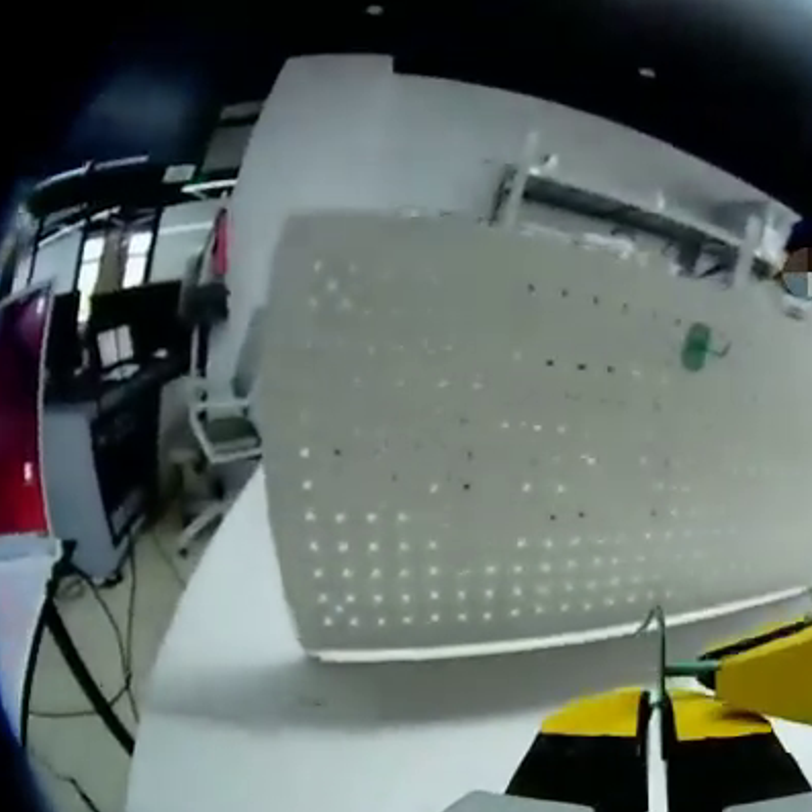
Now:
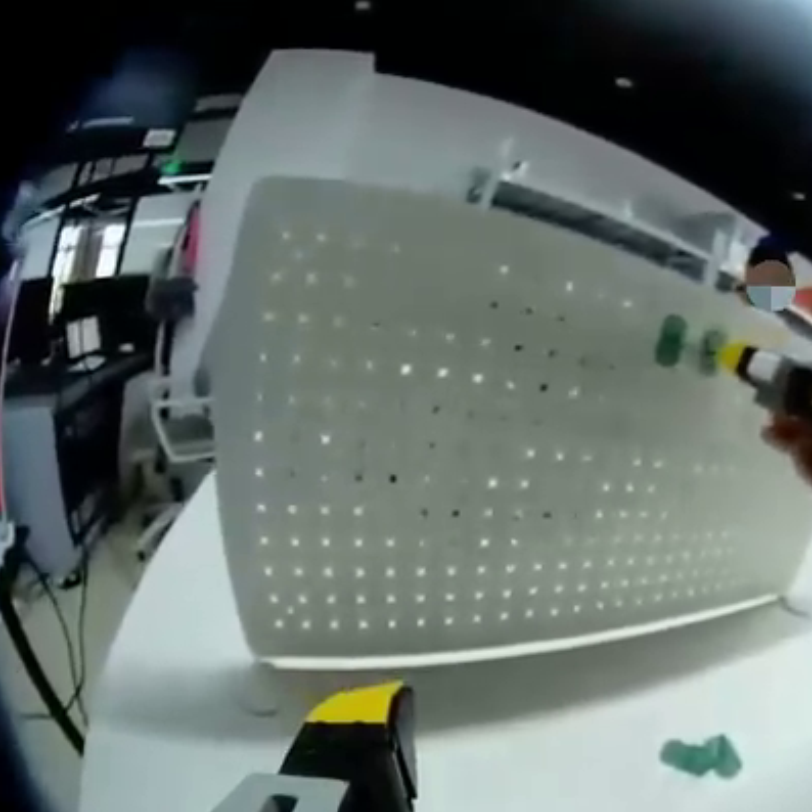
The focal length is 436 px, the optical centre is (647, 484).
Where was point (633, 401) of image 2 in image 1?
[661, 407]
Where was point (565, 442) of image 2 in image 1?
[597, 447]
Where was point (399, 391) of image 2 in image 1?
[435, 406]
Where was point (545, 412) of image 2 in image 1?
[576, 419]
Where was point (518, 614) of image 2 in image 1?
[554, 608]
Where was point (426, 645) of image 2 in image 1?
[467, 637]
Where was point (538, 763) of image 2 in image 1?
hidden
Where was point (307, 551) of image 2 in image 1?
[355, 555]
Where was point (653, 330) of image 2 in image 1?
[679, 338]
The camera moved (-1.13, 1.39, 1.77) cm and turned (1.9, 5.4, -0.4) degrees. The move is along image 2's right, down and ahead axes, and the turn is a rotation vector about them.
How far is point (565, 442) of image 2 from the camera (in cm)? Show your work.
Same point in image 1: (597, 447)
Lens distortion: small
With the camera's turn undone = (597, 447) rotated by (-1.9, -5.4, 0.4) degrees = (555, 461)
Parallax in y = 461 − 442 = 19 px
Pixels from centre = 461 − 484 = -23 px
Depth = (focal length × move down − pixels from centre × move ahead) / parallax = (436 × 1.39 − (-23) × 1.77) / 19 = (606.04 − (-40.71)) / 19 = 646.75 / 19 = 34.0 cm
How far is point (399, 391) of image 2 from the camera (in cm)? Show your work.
Same point in image 1: (435, 406)
Lens distortion: too large to triangulate
Depth by eye ≈ 25.0 cm
